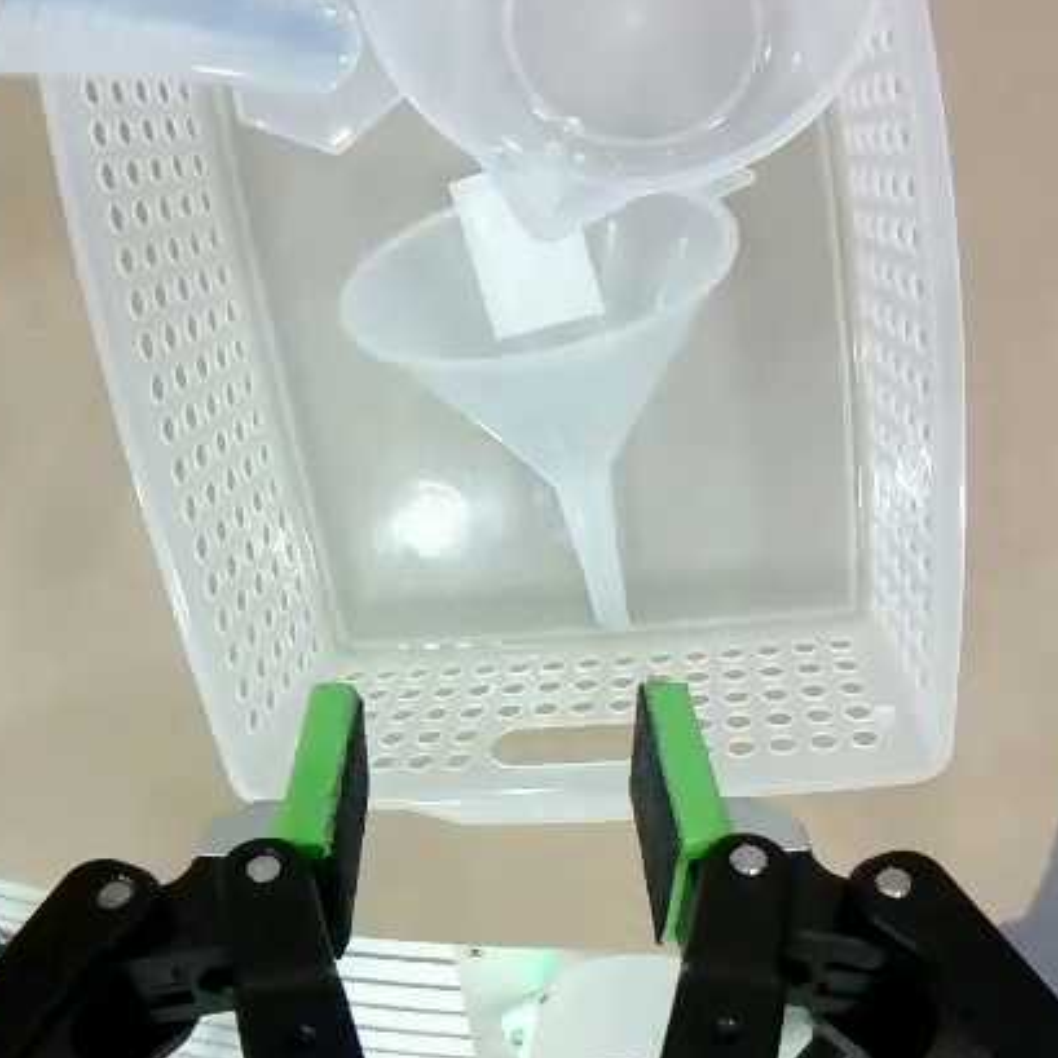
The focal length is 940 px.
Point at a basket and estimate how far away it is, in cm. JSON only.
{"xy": [818, 694], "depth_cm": 26.8}
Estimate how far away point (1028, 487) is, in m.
0.270
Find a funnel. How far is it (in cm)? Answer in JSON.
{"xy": [560, 394], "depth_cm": 28.8}
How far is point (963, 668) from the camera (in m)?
0.296
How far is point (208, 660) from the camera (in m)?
0.262
